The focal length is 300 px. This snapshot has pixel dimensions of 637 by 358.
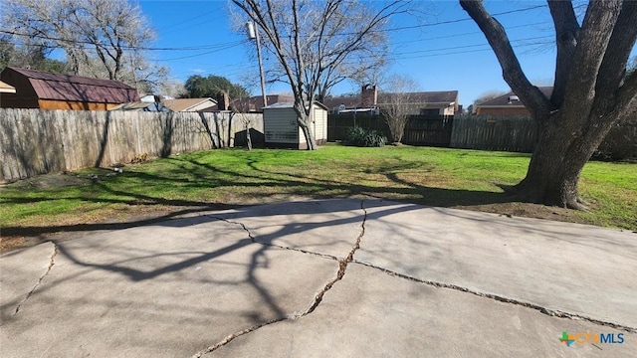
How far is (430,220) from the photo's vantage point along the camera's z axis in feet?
13.2

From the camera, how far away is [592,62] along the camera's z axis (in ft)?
12.8

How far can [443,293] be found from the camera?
2.30 meters

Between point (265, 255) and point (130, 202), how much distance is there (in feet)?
11.2

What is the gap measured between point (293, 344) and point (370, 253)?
57.4 inches

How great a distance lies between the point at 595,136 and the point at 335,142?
14194 mm

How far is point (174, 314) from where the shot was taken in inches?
79.7

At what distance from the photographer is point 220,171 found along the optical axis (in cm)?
813

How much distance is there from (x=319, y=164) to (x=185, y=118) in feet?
21.6

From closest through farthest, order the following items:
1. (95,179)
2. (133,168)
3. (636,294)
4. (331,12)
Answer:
(636,294) < (95,179) < (133,168) < (331,12)

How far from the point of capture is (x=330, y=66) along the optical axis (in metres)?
14.8

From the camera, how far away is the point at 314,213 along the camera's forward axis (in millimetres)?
4316

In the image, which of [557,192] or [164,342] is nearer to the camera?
[164,342]

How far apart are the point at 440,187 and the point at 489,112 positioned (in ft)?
94.7

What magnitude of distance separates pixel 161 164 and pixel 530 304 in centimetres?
982

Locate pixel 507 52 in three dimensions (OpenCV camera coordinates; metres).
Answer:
(3.04, -2.04, 4.84)

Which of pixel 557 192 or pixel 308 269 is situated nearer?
pixel 308 269

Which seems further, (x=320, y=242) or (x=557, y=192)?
(x=557, y=192)

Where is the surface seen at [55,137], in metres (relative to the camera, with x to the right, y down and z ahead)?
(-6.50, -1.02, 7.41)

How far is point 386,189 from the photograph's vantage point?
6.02m

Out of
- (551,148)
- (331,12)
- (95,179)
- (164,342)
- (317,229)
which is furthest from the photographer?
(331,12)

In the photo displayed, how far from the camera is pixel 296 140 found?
14273 mm

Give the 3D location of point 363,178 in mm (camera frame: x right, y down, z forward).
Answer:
(1082, -12, 7176)
